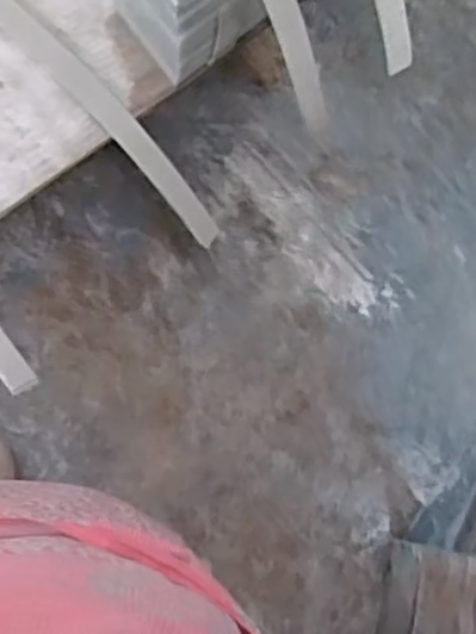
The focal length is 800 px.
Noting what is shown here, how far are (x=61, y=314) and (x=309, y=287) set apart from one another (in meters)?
0.394

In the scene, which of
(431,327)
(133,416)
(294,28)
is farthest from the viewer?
(431,327)

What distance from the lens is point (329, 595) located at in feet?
3.955

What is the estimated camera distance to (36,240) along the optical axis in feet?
4.014

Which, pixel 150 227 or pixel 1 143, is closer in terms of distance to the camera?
pixel 1 143

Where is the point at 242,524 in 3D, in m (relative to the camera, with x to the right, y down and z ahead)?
(0.007, 0.318, 1.197)

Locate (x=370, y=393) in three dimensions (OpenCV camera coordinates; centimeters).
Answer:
(21.0, 12.5, 128.7)

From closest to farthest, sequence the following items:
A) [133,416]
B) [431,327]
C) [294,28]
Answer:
1. [294,28]
2. [133,416]
3. [431,327]

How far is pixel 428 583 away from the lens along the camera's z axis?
111.0cm

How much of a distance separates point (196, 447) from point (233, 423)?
0.225 ft

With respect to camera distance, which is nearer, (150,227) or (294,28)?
(294,28)

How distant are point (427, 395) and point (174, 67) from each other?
0.641 meters

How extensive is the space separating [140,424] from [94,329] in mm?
161

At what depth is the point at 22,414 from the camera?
46.11 inches

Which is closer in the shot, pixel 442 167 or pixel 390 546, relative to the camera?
pixel 390 546

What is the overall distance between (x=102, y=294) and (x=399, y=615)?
65.5cm

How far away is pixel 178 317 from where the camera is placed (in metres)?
1.244

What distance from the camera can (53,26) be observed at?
1.020 meters

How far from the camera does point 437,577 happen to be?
1.096 metres

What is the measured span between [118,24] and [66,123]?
16.5 cm

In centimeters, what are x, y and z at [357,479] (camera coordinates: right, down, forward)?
(18.8, 25.8, 125.3)

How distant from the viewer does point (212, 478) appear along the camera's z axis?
120.1cm

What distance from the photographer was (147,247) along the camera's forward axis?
1242 mm
